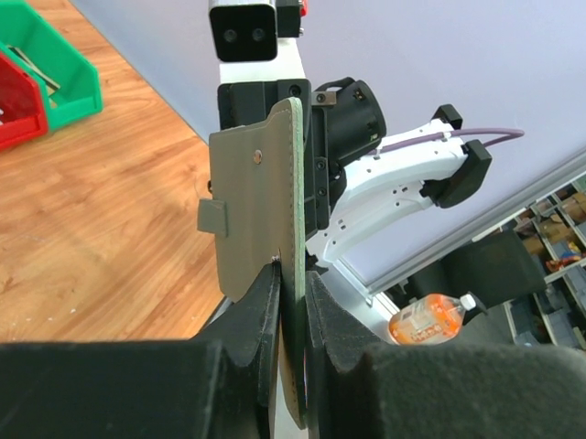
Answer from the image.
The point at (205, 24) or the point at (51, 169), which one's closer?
point at (51, 169)

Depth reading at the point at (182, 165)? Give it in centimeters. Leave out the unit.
76.4

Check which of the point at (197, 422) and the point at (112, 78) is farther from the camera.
point at (112, 78)

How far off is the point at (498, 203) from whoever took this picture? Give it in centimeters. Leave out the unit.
82.1

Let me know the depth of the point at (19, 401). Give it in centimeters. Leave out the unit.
3.0

